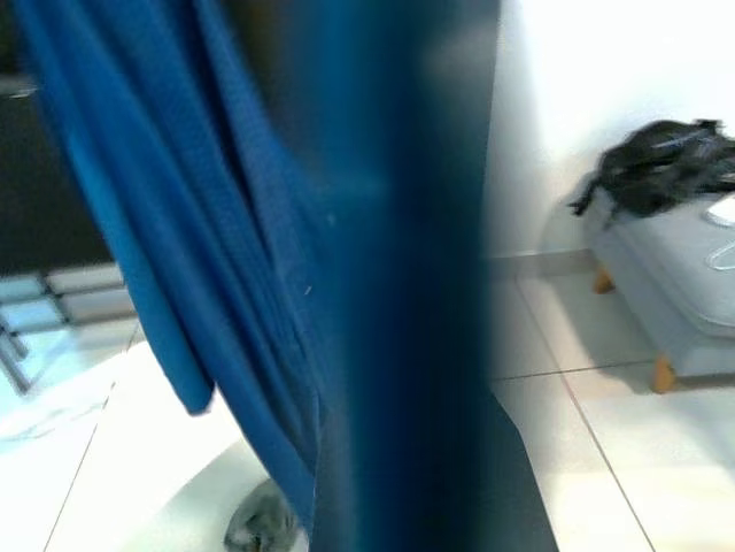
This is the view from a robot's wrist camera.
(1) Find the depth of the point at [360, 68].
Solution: Roughly 81 mm.
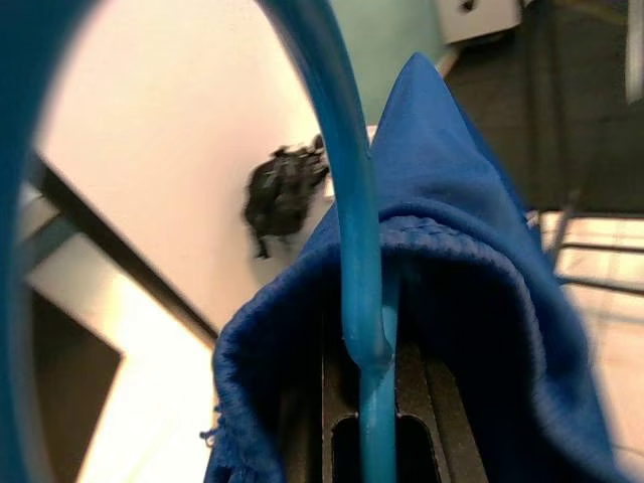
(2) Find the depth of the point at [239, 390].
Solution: Roughly 69 mm.
